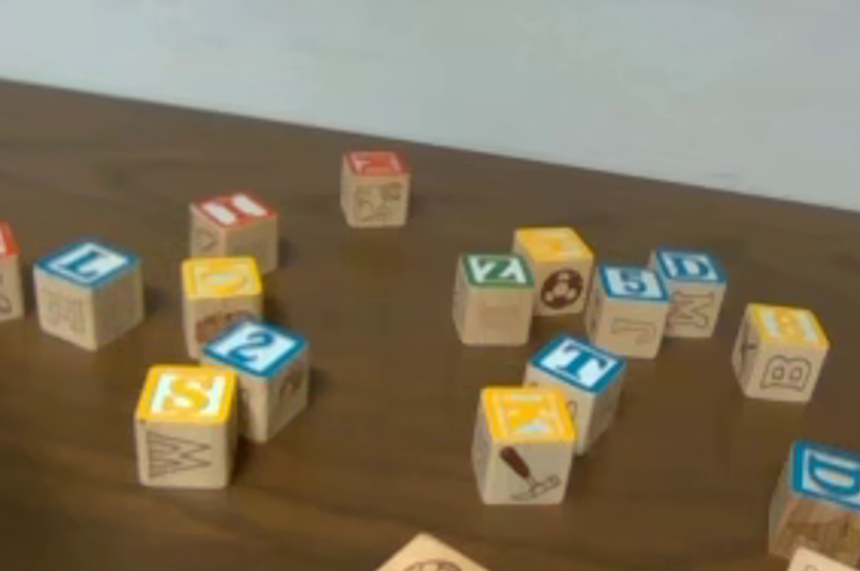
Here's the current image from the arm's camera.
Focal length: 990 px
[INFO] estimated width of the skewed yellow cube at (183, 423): 30 mm.
